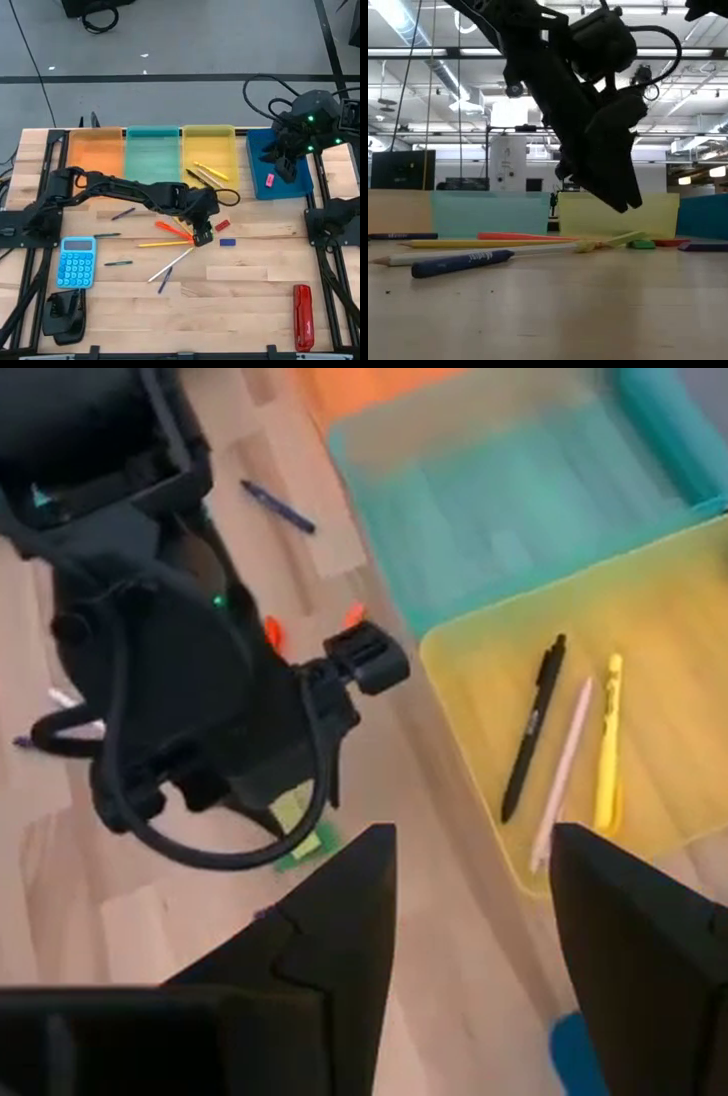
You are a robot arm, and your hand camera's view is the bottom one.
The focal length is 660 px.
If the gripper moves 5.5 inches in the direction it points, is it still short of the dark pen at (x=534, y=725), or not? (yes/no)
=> yes
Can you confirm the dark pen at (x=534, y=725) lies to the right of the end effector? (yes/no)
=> yes
